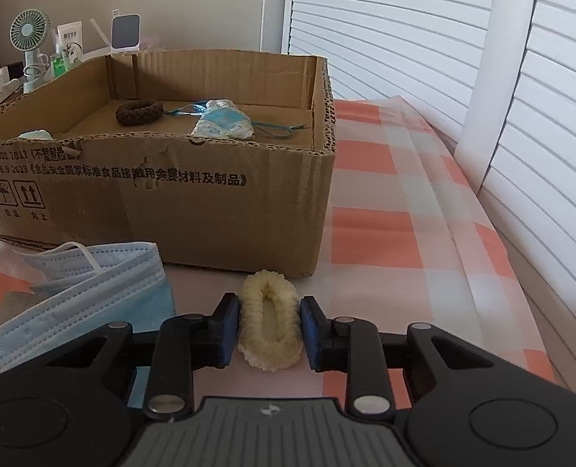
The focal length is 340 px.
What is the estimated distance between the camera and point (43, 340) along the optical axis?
104mm

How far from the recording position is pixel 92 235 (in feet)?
0.57

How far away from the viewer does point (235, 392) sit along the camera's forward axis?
0.436 ft

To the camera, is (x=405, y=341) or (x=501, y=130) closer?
(x=405, y=341)

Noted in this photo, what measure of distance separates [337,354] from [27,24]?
2.920 feet

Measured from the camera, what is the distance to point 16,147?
137mm

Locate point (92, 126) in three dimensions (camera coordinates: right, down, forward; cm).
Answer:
(-19.5, -10.7, 29.8)

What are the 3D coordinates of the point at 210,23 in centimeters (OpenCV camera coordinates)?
(-21.1, -59.2, 83.4)

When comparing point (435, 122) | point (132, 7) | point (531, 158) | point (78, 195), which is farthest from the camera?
point (132, 7)

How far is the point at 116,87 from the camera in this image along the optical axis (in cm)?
35.0

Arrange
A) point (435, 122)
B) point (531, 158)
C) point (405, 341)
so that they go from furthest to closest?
point (435, 122) > point (531, 158) > point (405, 341)

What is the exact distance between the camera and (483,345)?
15.6 cm

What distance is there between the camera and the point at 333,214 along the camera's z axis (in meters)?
0.23

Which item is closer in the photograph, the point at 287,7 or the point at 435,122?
the point at 435,122

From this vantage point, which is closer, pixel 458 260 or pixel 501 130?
pixel 458 260

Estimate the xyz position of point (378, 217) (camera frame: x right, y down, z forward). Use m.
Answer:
(0.062, -0.011, 0.234)

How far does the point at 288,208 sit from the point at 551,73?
26.1 centimetres

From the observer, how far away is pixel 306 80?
1.142ft

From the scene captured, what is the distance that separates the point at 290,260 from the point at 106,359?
0.12 m

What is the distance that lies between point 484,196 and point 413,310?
0.21 metres

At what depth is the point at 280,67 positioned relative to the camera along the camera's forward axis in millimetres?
340

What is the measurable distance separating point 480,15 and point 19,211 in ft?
1.53

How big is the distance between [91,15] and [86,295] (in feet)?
3.16
